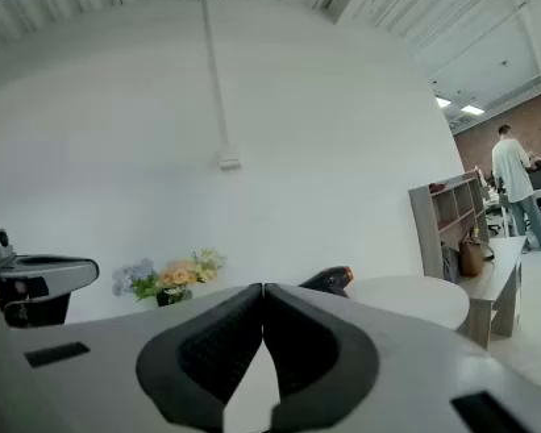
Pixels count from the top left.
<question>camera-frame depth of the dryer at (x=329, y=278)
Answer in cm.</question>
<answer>68.1 centimeters</answer>
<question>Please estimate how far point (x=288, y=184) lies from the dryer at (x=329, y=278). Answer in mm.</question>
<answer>431 millimeters</answer>
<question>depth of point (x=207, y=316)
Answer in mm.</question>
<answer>81 millimeters</answer>
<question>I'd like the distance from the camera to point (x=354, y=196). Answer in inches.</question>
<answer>39.3 inches</answer>
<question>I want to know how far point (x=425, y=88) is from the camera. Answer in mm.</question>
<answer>1461 millimeters</answer>
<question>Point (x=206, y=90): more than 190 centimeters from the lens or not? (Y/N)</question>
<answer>N</answer>
